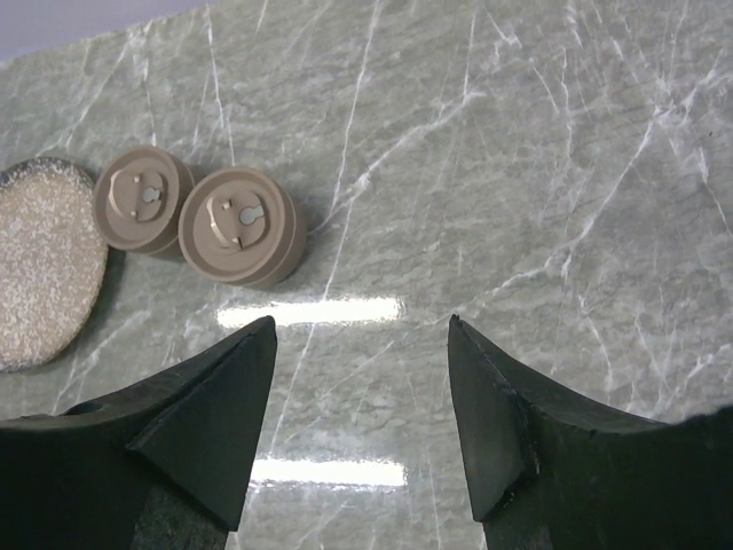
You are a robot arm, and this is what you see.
For someone being photographed and looking back at this camera, is the speckled plate at (52, 245) on their right or left? -> Right
Is the left half of the image free of the round tan lid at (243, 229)? -> No
If you faced the camera, which of your ears, left or right, would be nearer to the round tan lid? -> Right
